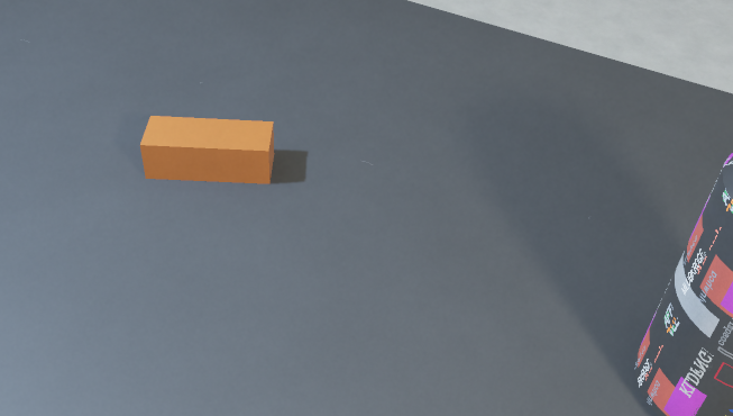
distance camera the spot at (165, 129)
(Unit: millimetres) 429
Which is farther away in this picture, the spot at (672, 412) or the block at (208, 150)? block at (208, 150)
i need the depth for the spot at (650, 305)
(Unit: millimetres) 385
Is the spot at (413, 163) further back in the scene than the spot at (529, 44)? no
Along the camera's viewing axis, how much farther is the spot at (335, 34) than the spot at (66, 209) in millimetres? 150
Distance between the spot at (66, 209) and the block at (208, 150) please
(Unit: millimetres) 79
